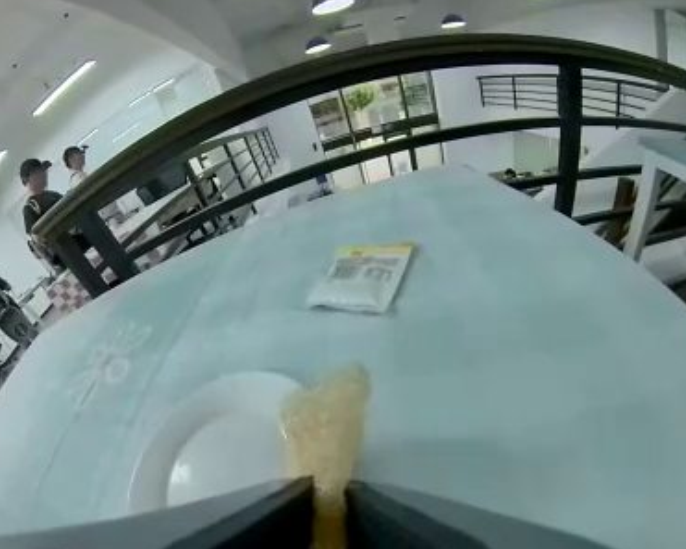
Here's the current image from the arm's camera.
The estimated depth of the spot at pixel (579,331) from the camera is 15.8 cm.
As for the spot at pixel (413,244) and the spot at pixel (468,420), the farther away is the spot at pixel (413,244).
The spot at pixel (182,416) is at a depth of 17.5 cm.
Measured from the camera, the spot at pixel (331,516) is 8.0 cm away.
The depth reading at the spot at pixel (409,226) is 34.7 cm.
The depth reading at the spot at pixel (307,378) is 19.0 cm.
